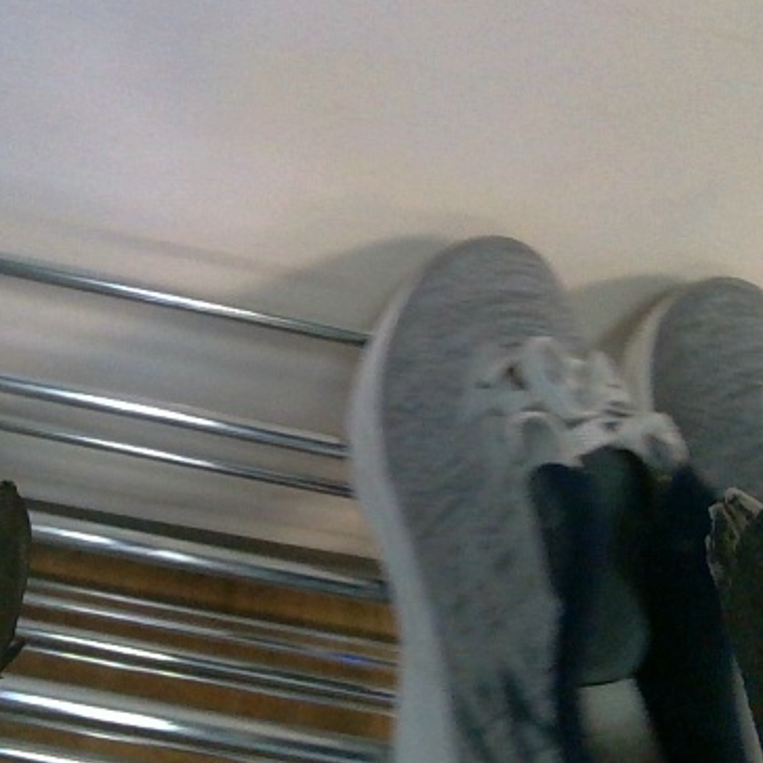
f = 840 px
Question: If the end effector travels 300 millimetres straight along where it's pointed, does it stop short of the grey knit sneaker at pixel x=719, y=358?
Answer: nope

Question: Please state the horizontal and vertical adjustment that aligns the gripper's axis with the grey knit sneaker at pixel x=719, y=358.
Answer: 16.2 centimetres right, 10.2 centimetres down

